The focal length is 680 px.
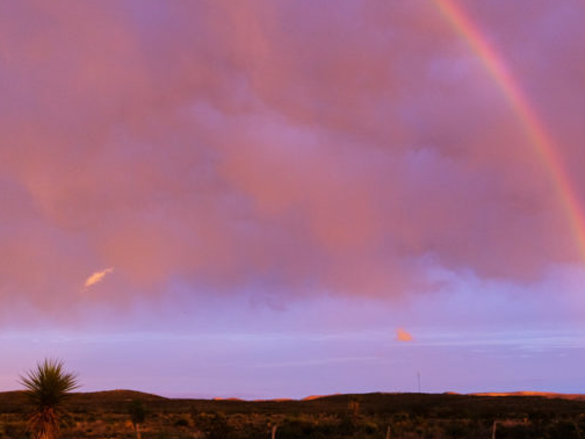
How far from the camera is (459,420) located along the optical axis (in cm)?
5274

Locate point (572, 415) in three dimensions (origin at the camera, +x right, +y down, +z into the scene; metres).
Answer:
(23.76, 16.74, 60.80)

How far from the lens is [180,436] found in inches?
1426

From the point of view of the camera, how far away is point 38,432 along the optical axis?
63.7 ft

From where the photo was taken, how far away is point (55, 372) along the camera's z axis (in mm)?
19754

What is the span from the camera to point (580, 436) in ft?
128

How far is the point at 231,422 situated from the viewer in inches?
1967

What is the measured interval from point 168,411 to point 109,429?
29384 millimetres

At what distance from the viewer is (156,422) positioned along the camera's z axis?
50716 mm

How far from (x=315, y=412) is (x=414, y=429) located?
90.4 ft

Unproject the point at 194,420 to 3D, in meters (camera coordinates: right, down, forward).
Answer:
(-7.38, 15.01, 50.85)

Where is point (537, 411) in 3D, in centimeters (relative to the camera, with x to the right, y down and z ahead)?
(2337, 1849, 6809)

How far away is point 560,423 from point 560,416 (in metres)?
13.4

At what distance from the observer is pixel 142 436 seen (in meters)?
38.0

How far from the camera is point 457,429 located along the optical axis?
43.7 meters
